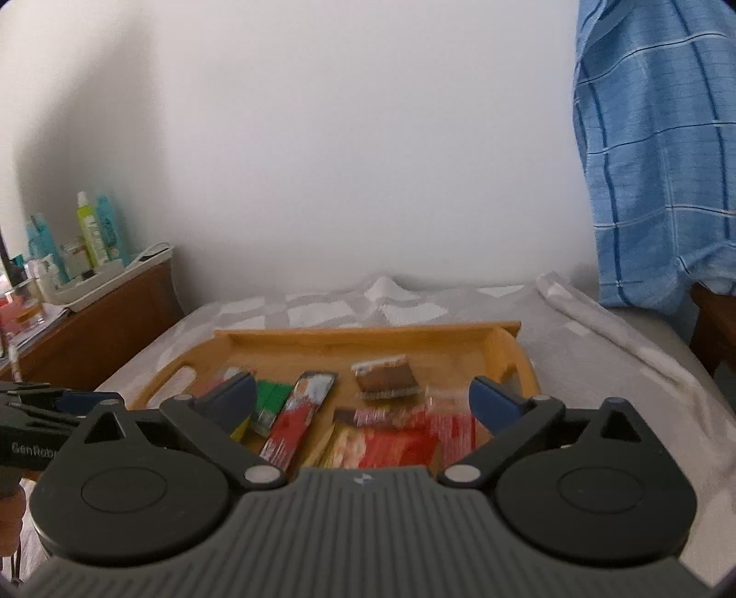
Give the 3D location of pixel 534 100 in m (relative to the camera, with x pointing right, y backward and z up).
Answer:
(0.246, -0.395, 0.288)

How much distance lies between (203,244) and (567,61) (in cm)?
75.4

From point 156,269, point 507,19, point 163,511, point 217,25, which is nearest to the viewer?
point 163,511

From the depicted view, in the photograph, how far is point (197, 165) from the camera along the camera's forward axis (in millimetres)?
597

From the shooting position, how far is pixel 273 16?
1.414ft

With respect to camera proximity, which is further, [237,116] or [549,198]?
[237,116]

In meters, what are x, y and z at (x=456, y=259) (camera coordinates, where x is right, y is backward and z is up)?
(0.150, -0.549, 0.063)

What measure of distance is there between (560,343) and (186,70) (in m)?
0.79

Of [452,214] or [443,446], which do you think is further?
[452,214]

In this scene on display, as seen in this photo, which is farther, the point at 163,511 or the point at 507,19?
the point at 507,19

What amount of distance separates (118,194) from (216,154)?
14.00 inches

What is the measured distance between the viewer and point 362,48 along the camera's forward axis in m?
0.43

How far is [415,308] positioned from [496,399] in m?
0.38

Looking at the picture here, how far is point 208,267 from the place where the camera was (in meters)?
0.70

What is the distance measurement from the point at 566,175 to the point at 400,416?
1.417ft

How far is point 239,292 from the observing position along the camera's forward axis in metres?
0.70

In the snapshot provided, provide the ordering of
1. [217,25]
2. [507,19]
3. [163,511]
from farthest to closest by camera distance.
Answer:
1. [217,25]
2. [507,19]
3. [163,511]

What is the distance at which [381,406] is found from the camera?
0.28 m

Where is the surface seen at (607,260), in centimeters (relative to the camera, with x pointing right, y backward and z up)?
(35.7, -41.3, 5.5)

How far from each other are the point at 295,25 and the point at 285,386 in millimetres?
555

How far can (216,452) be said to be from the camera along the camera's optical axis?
6.2cm

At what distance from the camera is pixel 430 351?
0.35m

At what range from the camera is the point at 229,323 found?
52.9 centimetres
